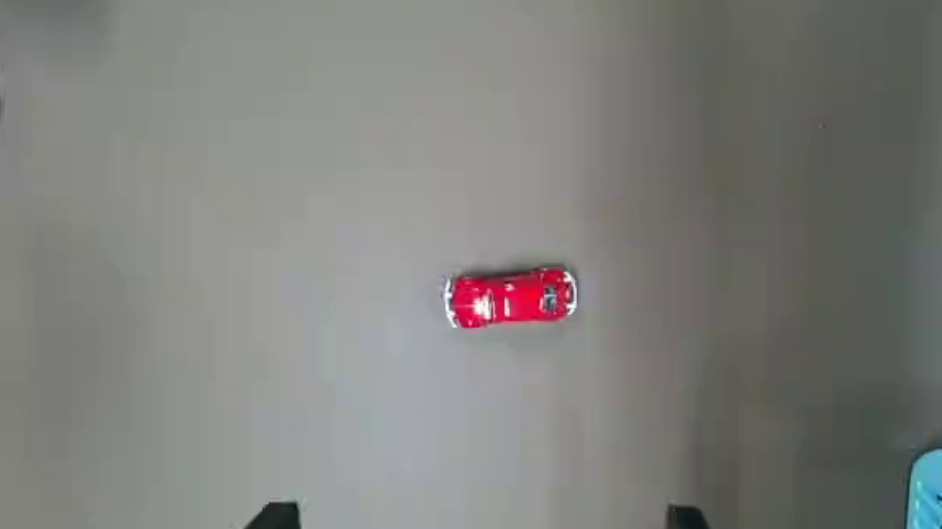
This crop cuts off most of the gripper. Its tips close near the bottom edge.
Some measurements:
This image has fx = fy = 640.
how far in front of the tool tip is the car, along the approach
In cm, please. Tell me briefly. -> Looks like 40.3 cm.
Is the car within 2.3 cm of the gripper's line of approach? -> yes
